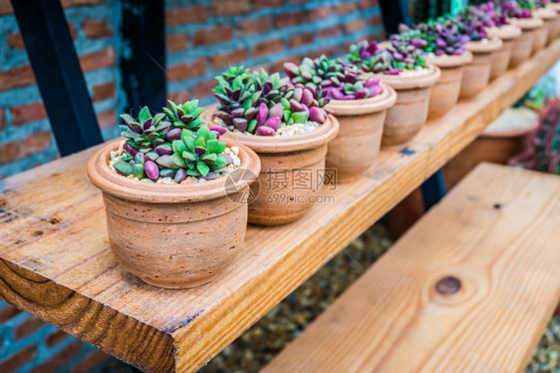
Q1. What does the pot rim at pixel (169, 190) measure lengthwise? Round it.
A1. 12 cm

Q2. gripper aperture needed for the terracotta pot at pixel (175, 221)? Round it.
A2. 11 cm

Q3. The pot rim at pixel (169, 190) is how far from the camera? Round it.
A3. 58 cm

Q4. What's the depth of the green succulent plant at pixel (197, 153) in this frame? Round it.
A4. 59 cm

